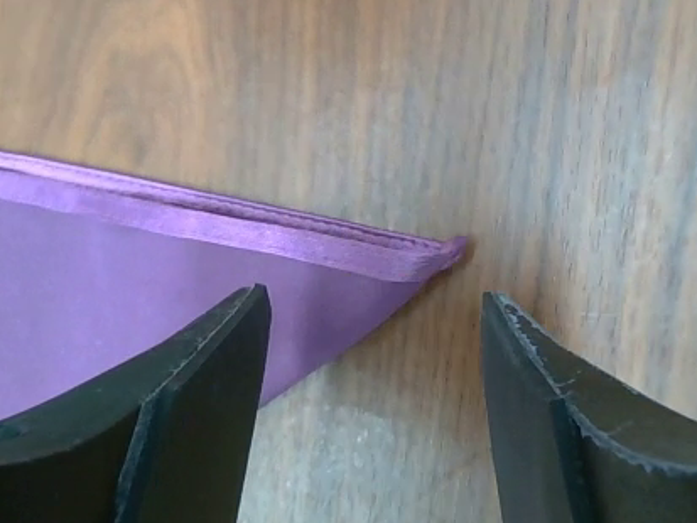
The plain plum-purple cloth napkin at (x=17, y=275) has a depth from the camera of 0.197 m.
I need to move sideways to line up with the plain plum-purple cloth napkin, and the move is 0.110 m to the left.
